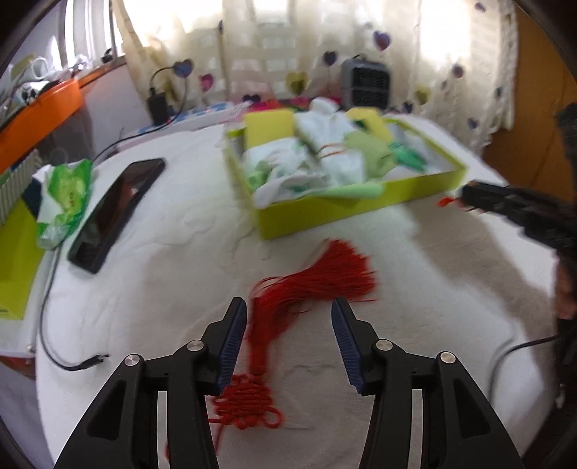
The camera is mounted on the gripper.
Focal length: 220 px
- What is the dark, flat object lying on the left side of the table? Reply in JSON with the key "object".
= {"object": "black phone"}
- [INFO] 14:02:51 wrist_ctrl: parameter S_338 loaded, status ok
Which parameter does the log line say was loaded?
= S_338
- Relative to the camera, is the black phone @ x=115, y=213 nearer than the point @ x=309, y=285? Return a boolean.
= False
- Out of the spot at x=217, y=132 and the box @ x=346, y=209, which one is the farther away?
= spot at x=217, y=132
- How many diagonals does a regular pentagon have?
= A regular pentagon has five diagonals.
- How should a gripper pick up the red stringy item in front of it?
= Pinch its narrow middle and lift gently.
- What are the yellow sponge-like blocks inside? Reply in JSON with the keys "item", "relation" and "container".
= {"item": "yellow sponge-like blocks", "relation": "in", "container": "yellow-green box"}
- Find the distance between the spot at x=199, y=424 and the camera. [metres] Leave out the unit.
= 0.041
- Estimate the distance from the camera to the spot at x=326, y=132. [metres] Leave out the unit.
= 0.189
